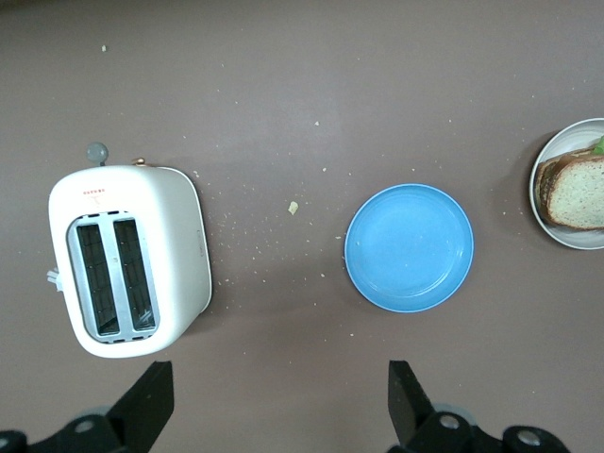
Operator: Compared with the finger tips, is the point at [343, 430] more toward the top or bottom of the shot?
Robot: bottom
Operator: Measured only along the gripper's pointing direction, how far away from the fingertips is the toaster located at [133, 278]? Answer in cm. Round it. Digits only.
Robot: 27
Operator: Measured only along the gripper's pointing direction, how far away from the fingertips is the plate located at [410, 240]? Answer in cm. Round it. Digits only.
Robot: 41
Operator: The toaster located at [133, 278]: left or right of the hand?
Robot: left
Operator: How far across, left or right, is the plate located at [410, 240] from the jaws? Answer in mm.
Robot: right by 173
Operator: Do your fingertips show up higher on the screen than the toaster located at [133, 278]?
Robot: no
